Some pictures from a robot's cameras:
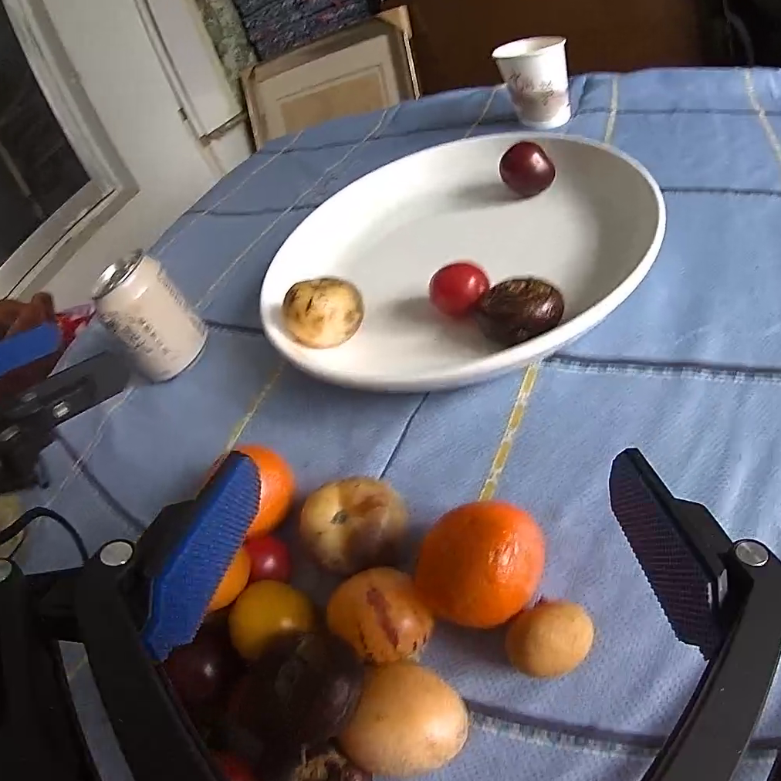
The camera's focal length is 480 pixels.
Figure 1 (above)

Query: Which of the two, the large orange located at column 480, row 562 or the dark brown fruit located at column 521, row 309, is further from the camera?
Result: the dark brown fruit
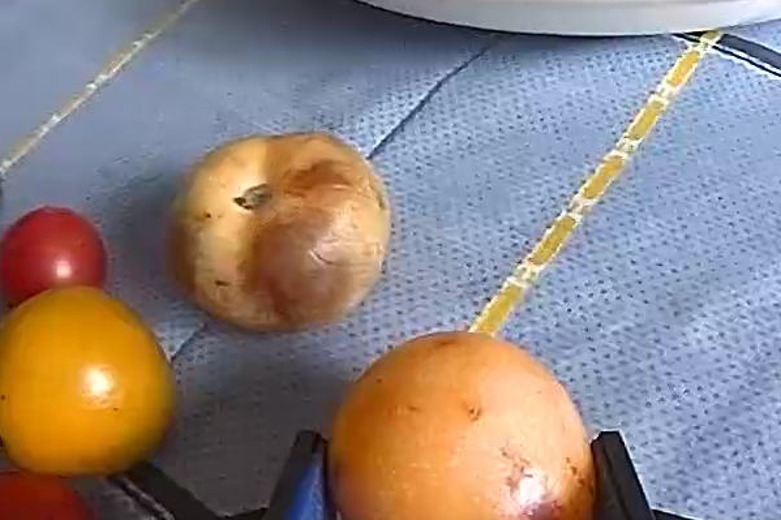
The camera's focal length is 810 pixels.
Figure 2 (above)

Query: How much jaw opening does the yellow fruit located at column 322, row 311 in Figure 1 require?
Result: roughly 4.6 centimeters
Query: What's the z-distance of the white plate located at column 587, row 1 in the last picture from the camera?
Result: roughly 16.3 centimeters
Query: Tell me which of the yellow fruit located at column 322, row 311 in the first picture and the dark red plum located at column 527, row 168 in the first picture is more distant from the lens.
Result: the dark red plum
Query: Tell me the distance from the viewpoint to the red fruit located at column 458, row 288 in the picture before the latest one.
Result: roughly 24.6 centimeters
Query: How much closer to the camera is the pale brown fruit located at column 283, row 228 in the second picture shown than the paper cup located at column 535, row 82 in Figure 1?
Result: 26.4 centimeters
